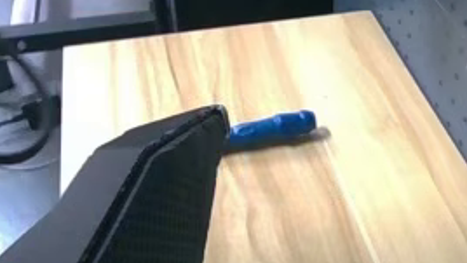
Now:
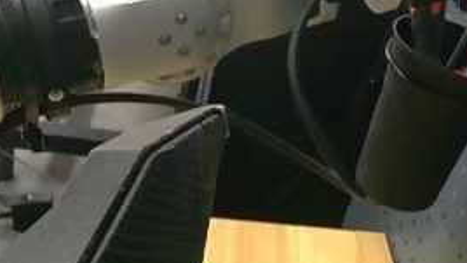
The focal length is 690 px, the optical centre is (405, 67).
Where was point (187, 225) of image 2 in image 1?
on the gripper
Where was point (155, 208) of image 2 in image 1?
on the gripper
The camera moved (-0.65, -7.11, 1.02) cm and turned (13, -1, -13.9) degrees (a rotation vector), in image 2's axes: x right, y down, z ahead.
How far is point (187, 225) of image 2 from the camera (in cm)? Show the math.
Match in image 1: it moves with the camera, so can't triangulate
Depth ≈ 8.7 cm
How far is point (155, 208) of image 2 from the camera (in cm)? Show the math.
Match in image 1: it moves with the camera, so can't triangulate
Depth ≈ 7.8 cm
